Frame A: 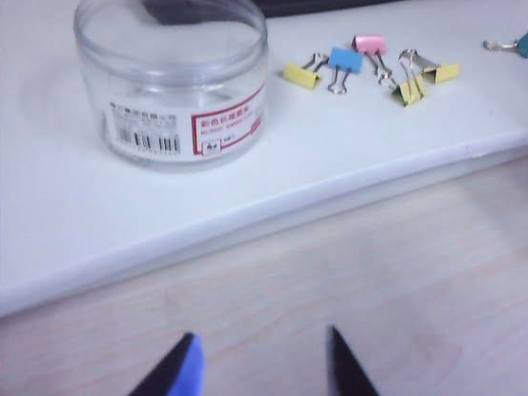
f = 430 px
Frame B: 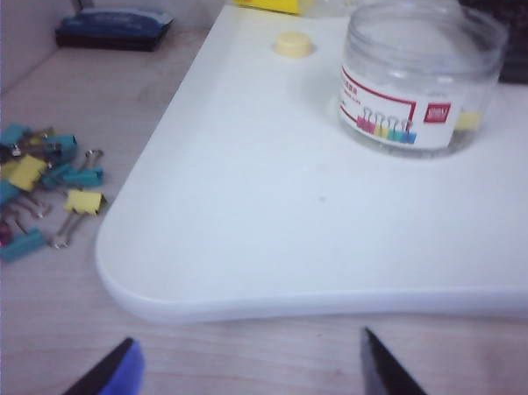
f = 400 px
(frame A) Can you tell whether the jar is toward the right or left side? left
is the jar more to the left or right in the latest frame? right
